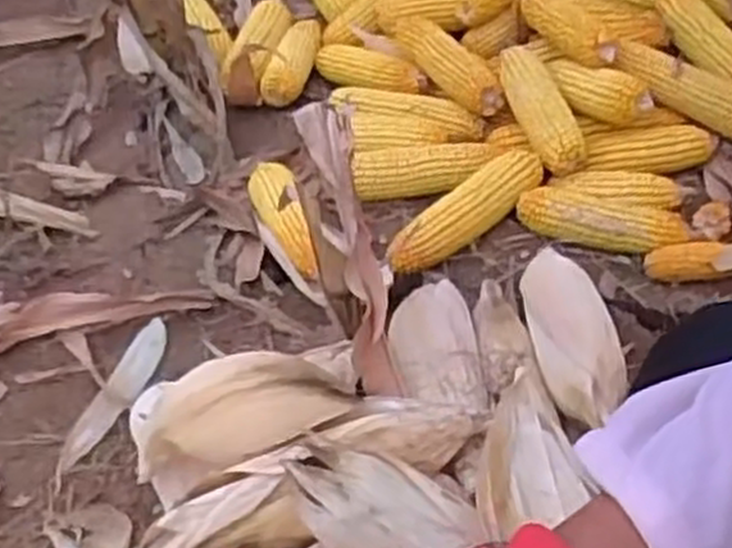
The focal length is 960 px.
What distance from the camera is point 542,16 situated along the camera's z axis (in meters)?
1.214

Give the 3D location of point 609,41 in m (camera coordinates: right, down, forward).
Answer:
(0.286, -0.273, 1.117)

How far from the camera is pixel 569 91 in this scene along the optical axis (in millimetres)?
1133

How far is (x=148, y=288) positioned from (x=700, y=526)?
32.90 inches

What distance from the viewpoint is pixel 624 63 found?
1.111 meters

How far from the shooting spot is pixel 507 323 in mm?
937

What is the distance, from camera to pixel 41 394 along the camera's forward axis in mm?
980

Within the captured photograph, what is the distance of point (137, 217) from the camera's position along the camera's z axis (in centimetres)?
119.6

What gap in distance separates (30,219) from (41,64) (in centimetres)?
35.0

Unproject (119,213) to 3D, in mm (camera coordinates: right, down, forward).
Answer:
(-302, -75, 1205)

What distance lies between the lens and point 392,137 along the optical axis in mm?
1173

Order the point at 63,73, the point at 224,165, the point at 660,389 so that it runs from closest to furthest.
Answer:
the point at 660,389 → the point at 224,165 → the point at 63,73

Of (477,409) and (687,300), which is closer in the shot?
(477,409)

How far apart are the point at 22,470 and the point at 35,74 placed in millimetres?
695

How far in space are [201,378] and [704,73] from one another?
0.707 metres

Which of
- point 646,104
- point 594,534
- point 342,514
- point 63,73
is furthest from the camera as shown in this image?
point 63,73

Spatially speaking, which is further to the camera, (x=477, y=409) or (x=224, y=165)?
(x=224, y=165)

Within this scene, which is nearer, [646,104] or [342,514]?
[342,514]

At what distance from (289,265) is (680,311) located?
0.416m

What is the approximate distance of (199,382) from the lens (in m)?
0.773

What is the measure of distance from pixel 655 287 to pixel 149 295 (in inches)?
21.18

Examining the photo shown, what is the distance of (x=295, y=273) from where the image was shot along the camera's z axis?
1038 millimetres

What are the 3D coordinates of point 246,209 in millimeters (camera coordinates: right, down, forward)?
(-140, -76, 1146)
